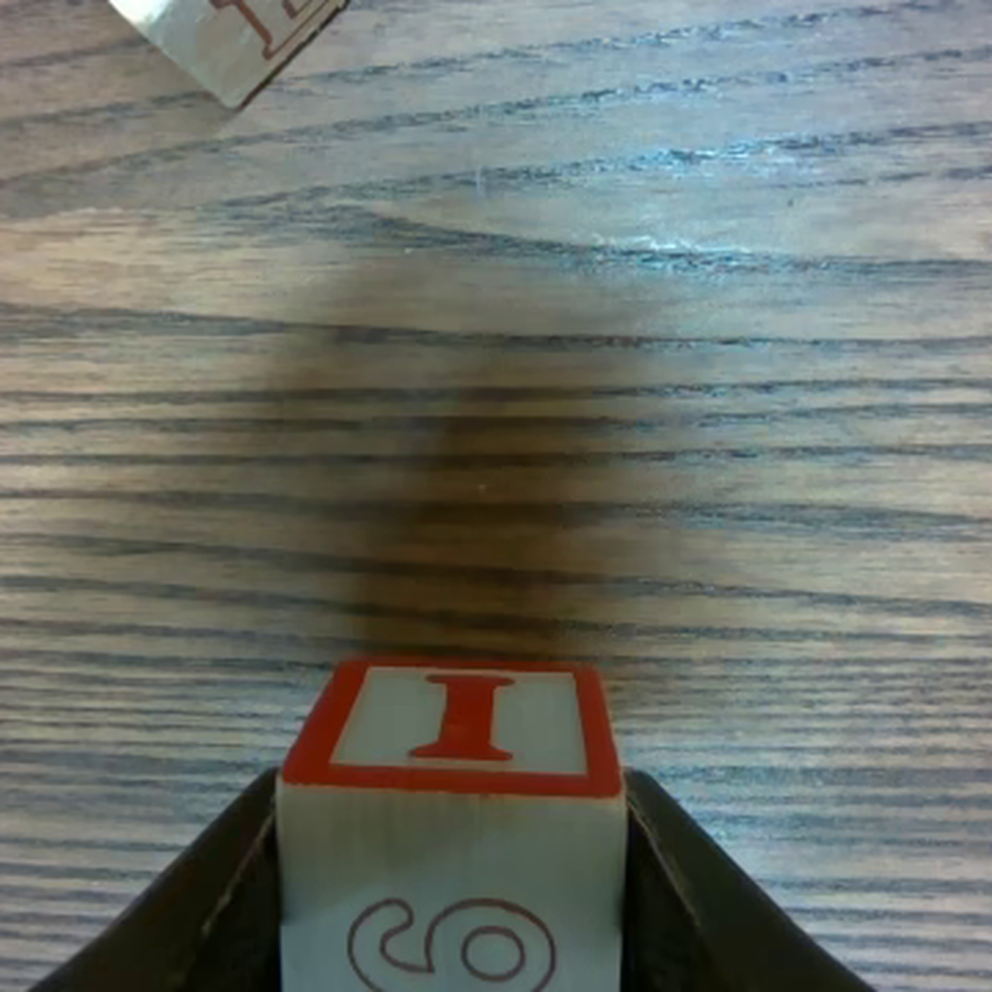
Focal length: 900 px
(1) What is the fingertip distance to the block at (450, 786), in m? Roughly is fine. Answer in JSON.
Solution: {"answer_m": 0.02}
